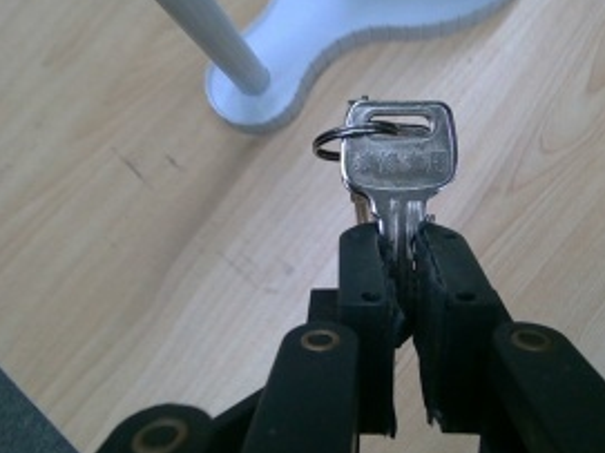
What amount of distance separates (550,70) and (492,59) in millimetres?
33

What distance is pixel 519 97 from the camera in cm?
26.7

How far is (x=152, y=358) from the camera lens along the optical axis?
0.295m

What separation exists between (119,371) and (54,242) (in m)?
0.093

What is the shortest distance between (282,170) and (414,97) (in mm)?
89

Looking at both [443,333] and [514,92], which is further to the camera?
[514,92]

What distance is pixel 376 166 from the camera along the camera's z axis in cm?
9.9

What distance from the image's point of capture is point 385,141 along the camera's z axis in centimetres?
9.9

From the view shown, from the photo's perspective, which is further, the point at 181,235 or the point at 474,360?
the point at 181,235

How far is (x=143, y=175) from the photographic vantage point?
31.3 cm

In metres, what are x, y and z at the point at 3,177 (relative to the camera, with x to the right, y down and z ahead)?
(-0.195, -0.032, 0.337)

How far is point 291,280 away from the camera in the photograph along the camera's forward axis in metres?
0.283

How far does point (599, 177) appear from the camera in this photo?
0.825ft

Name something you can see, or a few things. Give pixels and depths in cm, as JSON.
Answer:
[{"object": "key", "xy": [400, 164], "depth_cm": 9.8}]

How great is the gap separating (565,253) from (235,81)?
0.205 m

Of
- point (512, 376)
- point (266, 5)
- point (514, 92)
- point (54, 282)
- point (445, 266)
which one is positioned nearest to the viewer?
point (512, 376)

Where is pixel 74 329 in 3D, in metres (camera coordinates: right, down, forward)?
(-0.139, 0.063, 0.310)

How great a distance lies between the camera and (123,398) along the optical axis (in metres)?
0.296
